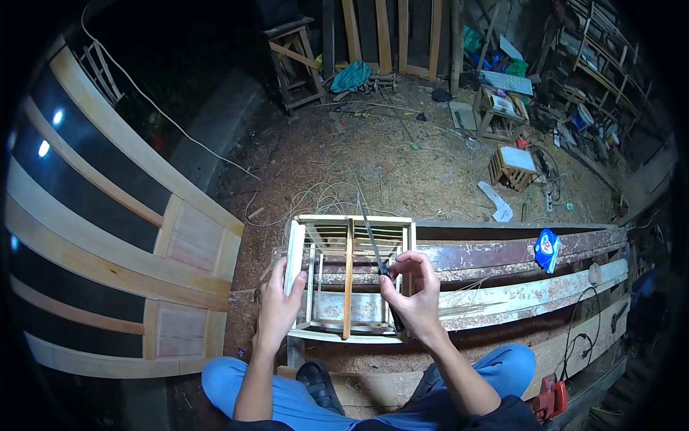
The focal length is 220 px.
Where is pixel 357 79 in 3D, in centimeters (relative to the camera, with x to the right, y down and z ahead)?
(12.5, -130.2, 184.2)

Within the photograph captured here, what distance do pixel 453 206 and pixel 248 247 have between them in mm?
1436

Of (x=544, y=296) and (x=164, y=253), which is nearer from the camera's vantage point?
(x=544, y=296)

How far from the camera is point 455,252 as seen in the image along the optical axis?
27.17 inches

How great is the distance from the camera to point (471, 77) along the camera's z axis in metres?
1.611

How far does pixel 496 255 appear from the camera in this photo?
2.173ft

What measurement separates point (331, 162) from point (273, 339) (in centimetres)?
147.6

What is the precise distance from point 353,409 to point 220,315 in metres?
1.082

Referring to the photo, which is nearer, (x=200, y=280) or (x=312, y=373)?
(x=312, y=373)

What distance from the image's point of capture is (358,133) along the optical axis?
1735mm

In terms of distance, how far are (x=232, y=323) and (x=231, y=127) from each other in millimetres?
1967

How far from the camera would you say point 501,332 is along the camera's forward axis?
0.847 metres

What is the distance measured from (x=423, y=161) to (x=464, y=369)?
1.506m

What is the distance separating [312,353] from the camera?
3.366 feet

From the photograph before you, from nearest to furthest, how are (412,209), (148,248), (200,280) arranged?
(148,248)
(200,280)
(412,209)

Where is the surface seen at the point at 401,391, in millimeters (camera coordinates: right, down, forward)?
(184, 569, 534)

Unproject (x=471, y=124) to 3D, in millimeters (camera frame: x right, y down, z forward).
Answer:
(1124, -813, 1611)

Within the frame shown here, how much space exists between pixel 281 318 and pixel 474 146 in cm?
186.1

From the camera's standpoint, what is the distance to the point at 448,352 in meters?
0.258

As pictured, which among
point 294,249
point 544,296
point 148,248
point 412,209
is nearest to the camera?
point 294,249

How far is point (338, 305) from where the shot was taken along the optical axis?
66.8 centimetres

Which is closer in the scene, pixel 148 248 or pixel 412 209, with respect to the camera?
pixel 148 248

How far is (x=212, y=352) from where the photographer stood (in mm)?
1030
